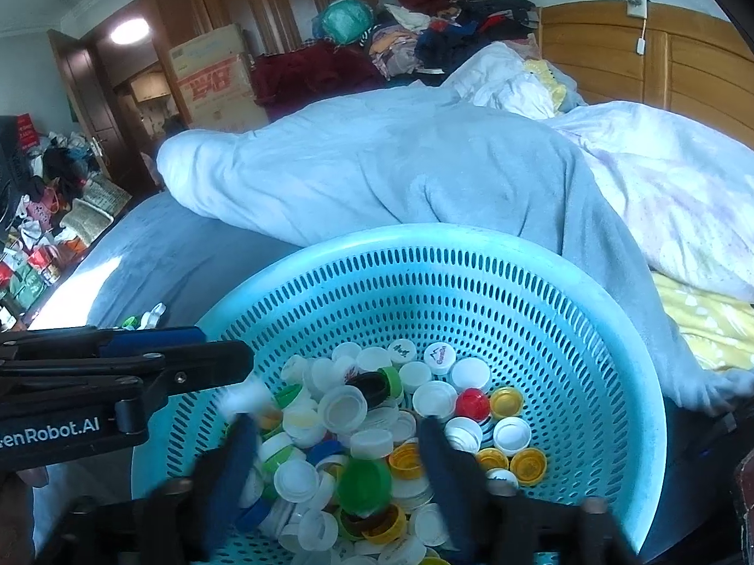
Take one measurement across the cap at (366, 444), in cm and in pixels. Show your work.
True span ≈ 3.4 cm
Edge pixels: (348, 444), (393, 444)
Span in the image = 393 - 348 = 45 px
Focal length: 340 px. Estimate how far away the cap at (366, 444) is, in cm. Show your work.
Depth = focal length × true span / span in the image = 340 × 3.4 / 45 = 25.7 cm
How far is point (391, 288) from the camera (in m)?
0.337
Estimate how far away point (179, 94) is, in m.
1.353
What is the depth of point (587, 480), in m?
0.157
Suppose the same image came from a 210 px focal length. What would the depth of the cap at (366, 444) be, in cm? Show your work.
Depth = focal length × true span / span in the image = 210 × 3.4 / 45 = 15.9 cm
